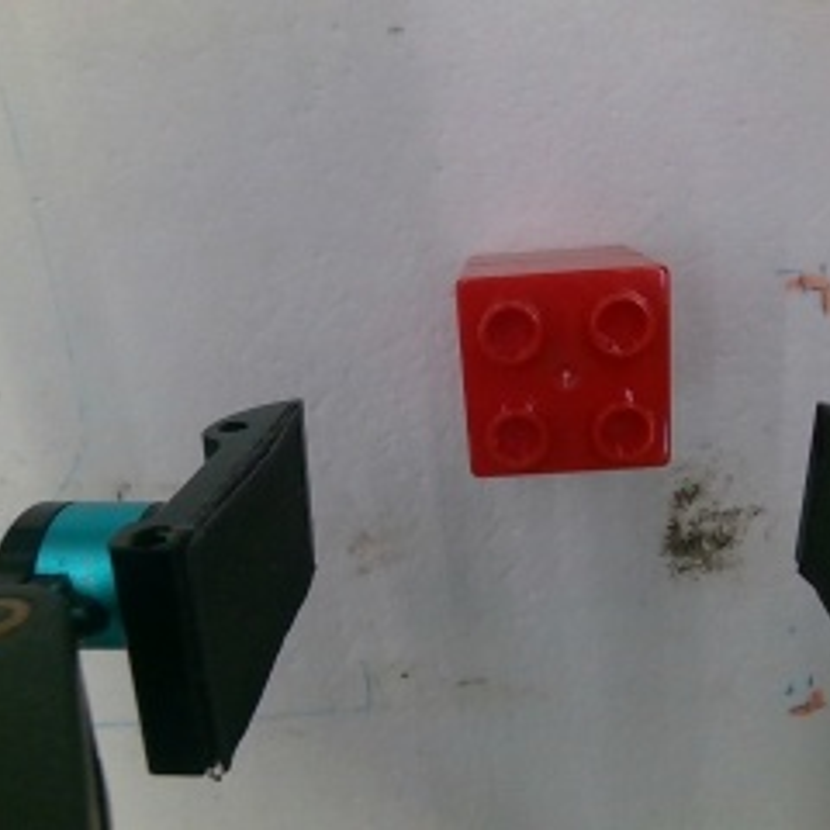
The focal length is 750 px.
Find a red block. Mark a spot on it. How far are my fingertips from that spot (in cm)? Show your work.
Where the fingertips would meet: at (548, 465), depth ~ 11.4 cm
Red block: at (565, 361), depth ~ 11.0 cm
Forward = object depth - fingertip depth = 11.0 - 11.4 = -0.4 cm
Right of the fingertips ~ 0.2 cm
Down from the fingertips ~ -1.5 cm
Total distance = sqrt(forward**2 + right**2 + down**2) = sqrt((-0.4)**2 + 0.2**2 + (-1.5)**2) = 1.6 cm
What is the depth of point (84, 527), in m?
0.079
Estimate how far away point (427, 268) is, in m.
0.146
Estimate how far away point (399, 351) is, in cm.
15.1
